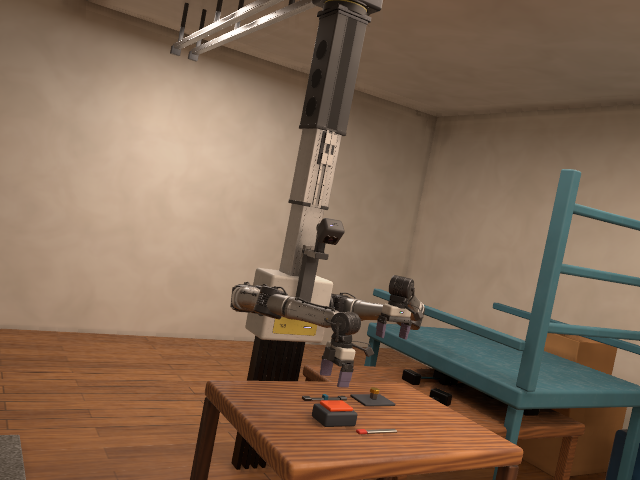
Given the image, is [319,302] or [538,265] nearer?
[319,302]

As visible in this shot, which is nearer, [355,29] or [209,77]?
[355,29]

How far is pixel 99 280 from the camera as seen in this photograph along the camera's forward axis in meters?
5.099

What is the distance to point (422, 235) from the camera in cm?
667.0

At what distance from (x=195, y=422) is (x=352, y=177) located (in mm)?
3395

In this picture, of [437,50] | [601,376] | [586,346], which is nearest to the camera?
[601,376]

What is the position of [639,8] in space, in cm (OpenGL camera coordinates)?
(163.1, 118.2, -298.0)

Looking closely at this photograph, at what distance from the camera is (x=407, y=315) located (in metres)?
2.067

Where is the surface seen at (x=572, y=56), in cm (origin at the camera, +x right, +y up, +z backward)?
(167.5, 121.8, -387.4)

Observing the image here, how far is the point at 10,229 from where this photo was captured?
15.411ft

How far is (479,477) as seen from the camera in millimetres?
3605

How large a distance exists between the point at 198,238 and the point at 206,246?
0.369 feet

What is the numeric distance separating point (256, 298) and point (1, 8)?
12.535 ft

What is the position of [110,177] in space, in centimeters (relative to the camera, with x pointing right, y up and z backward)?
(-180.4, 53.8, -502.6)

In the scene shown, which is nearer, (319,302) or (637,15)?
(319,302)

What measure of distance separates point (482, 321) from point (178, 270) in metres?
2.980

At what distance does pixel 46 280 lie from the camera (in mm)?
4884

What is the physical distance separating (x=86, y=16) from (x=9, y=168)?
54.34 inches

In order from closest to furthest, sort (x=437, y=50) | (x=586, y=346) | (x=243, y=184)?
(x=586, y=346)
(x=437, y=50)
(x=243, y=184)

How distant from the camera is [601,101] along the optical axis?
480.9 cm

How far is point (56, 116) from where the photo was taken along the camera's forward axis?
475.1 cm

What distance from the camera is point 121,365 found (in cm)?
441.9

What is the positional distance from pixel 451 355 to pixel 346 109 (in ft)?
5.357
